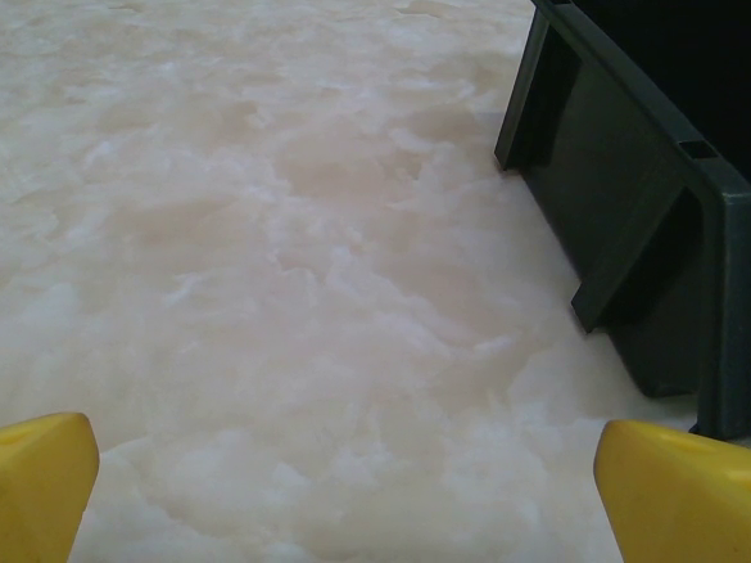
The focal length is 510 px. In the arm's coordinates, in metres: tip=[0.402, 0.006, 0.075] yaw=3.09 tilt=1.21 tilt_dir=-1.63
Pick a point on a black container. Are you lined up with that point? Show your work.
Black container: pixel (657, 176)
Spot straight below the gripper: (337, 537)
Offset right in the picture ≈ 0.084 m
Offset up in the picture ≈ 0.069 m
Picture right, in the arm's axes = (cos(yaw), sin(yaw)) = (cos(3.09), sin(3.09)) = (-0.999, 0.052)
Picture up, in the arm's axes = (-sin(yaw), cos(yaw)) = (-0.052, -0.999)
Move = offset right × picture right + offset up × picture up = 0.084 × (-0.999, 0.052) + 0.069 × (-0.052, -0.999) = (-0.088, -0.065) m
Goal = tip + move = (0.402, 0.006) + (-0.088, -0.065) = (0.314, -0.059) m
Distance to move = √((-0.088)² + (-0.065)²) = 0.109 m
Lined up (within 0.02 m)? 0.109 ≥ 0.02, so no
